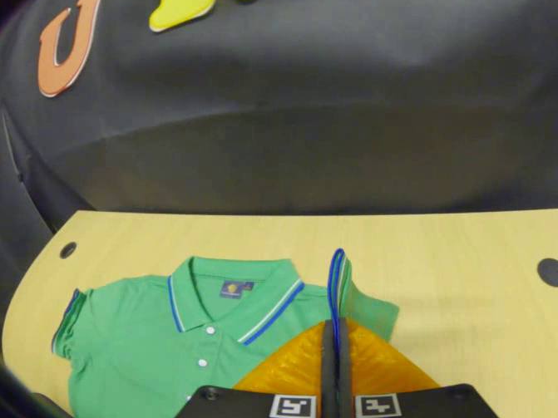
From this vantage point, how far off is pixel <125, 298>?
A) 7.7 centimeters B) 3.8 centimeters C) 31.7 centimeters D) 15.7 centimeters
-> C
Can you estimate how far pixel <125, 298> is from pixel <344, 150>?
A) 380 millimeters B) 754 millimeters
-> A
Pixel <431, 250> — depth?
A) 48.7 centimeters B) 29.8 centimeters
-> B
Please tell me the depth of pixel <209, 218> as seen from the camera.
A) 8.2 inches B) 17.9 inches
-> B
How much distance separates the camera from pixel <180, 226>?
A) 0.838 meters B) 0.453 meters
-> B
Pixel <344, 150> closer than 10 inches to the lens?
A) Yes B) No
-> B
